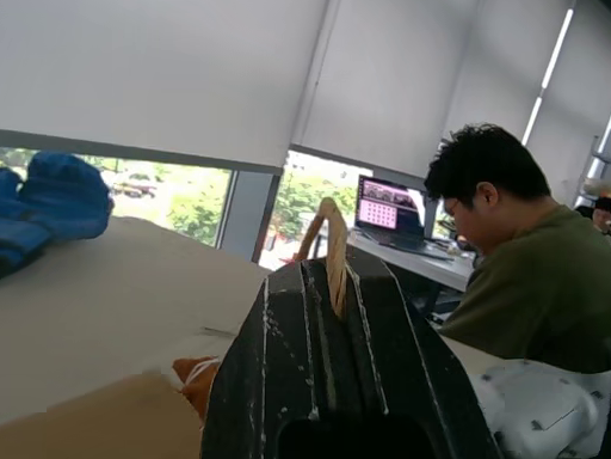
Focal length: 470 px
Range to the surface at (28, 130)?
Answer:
Around 31.9 inches.
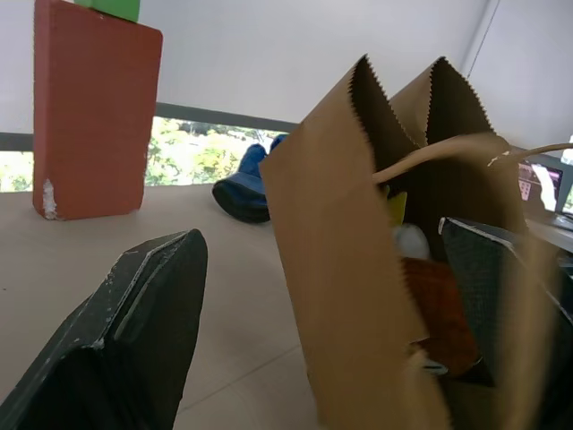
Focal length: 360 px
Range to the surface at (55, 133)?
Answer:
Around 15.1 inches.
